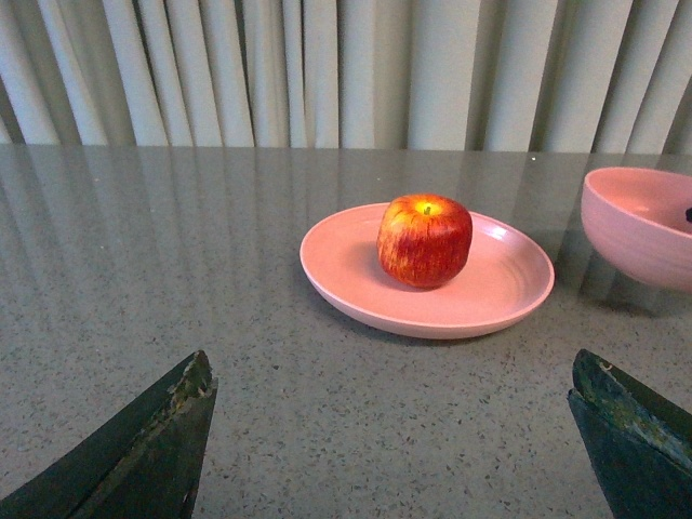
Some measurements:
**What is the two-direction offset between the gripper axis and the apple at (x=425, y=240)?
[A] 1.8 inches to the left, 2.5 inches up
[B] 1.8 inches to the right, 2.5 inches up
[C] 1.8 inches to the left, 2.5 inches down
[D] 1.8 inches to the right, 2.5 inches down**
D

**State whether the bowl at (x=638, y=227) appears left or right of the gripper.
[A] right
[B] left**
A

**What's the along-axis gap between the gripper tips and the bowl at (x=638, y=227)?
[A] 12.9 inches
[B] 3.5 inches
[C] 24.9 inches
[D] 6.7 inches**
D

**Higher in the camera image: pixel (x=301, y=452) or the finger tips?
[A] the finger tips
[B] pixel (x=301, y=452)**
A

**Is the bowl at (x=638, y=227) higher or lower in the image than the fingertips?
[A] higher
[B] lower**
A

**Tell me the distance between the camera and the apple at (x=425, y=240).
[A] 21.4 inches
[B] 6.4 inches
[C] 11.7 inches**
C

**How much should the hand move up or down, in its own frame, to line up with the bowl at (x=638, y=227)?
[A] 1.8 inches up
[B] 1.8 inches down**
B

